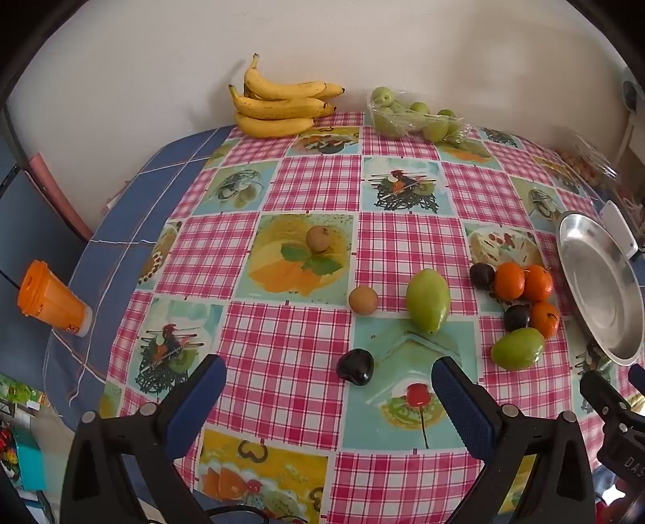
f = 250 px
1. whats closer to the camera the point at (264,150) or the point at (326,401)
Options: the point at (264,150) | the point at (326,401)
the point at (326,401)
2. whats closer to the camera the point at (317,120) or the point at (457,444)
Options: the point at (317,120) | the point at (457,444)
the point at (457,444)
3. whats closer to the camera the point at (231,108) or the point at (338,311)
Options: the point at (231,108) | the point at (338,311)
the point at (338,311)
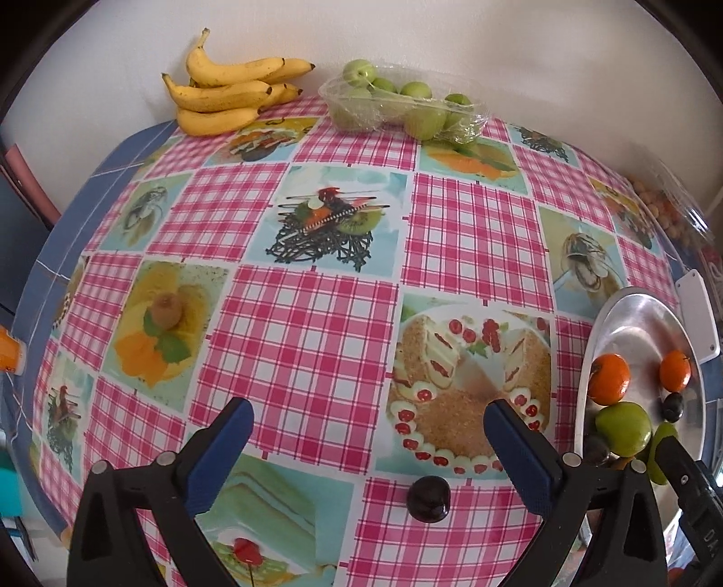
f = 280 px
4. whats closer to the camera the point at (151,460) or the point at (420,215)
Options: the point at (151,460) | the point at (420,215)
the point at (151,460)
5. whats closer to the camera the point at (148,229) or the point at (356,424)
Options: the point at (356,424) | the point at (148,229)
the point at (356,424)
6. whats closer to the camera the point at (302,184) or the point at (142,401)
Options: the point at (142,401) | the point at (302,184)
the point at (142,401)
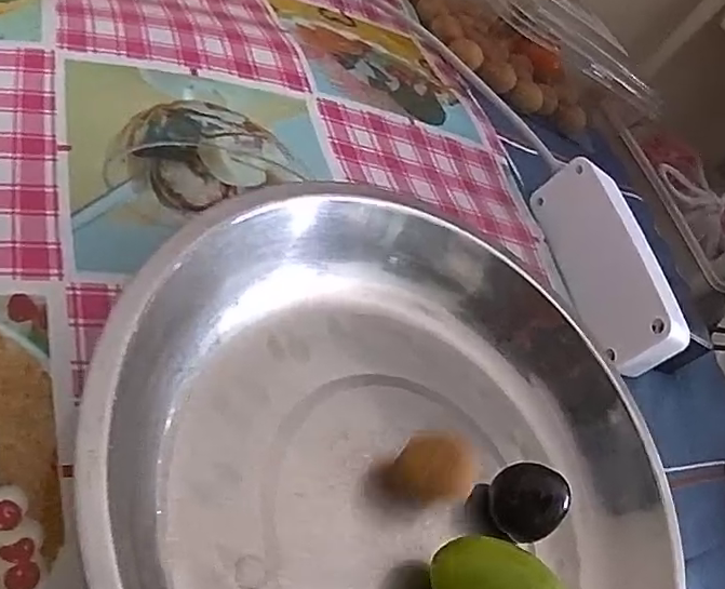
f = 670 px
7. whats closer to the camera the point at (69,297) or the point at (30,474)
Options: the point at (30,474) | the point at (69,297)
the point at (30,474)
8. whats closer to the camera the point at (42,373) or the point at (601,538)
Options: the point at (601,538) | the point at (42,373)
the point at (42,373)
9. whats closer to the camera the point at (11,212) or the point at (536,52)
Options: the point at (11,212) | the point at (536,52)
the point at (11,212)
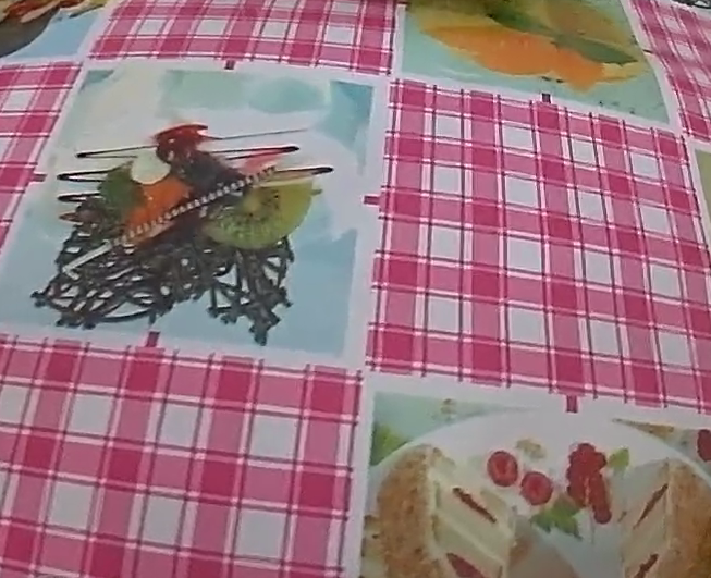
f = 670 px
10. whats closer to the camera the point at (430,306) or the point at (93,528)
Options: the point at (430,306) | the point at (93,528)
the point at (93,528)
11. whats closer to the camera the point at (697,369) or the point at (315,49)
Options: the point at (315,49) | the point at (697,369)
the point at (697,369)
